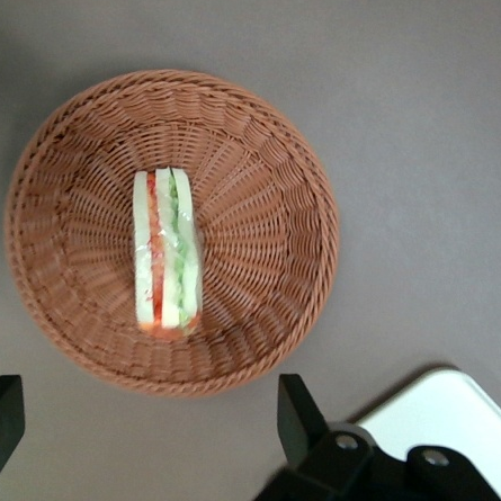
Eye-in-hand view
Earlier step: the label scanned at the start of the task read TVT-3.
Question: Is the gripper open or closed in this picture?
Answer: It is open.

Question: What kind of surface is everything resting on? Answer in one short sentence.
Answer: Everything rests on a plain, smooth grey surface.

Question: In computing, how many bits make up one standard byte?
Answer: Eight bits

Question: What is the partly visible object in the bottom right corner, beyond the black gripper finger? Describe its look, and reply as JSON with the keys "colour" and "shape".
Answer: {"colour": "white", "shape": "flat with rounded corners"}

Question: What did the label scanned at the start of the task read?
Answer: TVT-3

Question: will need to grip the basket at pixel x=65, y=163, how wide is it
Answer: Approximately 11.4 inches

